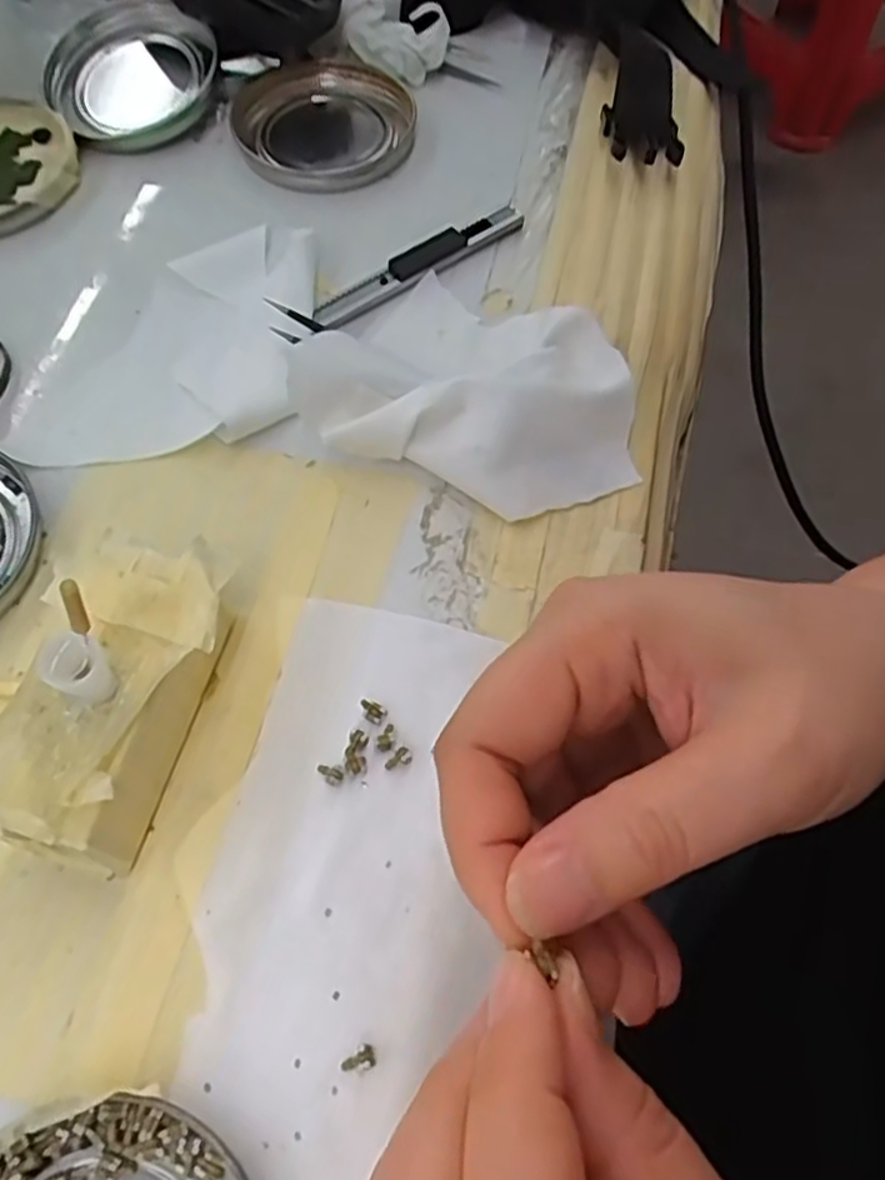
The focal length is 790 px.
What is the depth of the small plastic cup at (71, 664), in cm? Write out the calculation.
Edge pixels: (42, 647), (116, 685)
Physical size parallel to the image plane ≈ 2.0 cm
Size in pixels = √((116 - 42)² + (685 - 647)²) = 83 px
Distance = focal length × physical size / size in pixels = 790 × 2.0 / 83 = 19.0 cm
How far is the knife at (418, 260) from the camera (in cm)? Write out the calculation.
Edge pixels: (314, 321), (518, 209)
Physical size parallel to the image plane ≈ 9.1 cm
Size in pixels = √((518 - 314)² + (321 - 209)²) = 233 px
Distance = focal length × physical size / size in pixels = 790 × 9.1 / 233 = 30.9 cm
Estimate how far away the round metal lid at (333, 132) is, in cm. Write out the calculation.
Edge pixels: (229, 122), (416, 122)
Physical size parallel to the image plane ≈ 8.2 cm
Size in pixels = 416 - 229 = 187 px
Distance = focal length × physical size / size in pixels = 790 × 8.2 / 187 = 34.6 cm
